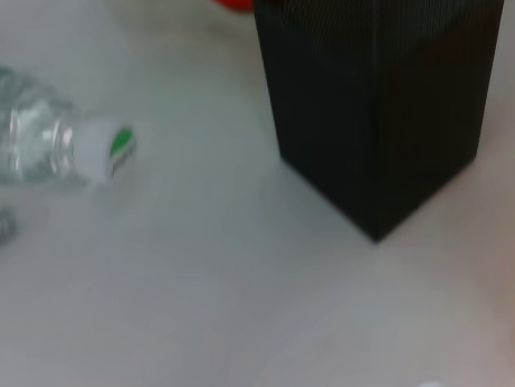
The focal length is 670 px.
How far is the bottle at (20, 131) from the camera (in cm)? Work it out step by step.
Physical span: about 5.4 cm
Endpoints: (12, 183), (30, 77)
Span in pixels = sqrt((30 - 12)^2 + (183 - 77)^2) = 108 px
Distance from the camera = focal length * physical span / span in pixels = 670 * 5.4 / 108 = 33.5 cm
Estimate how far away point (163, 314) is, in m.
0.305
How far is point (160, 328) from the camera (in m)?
0.302
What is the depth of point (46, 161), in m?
0.331
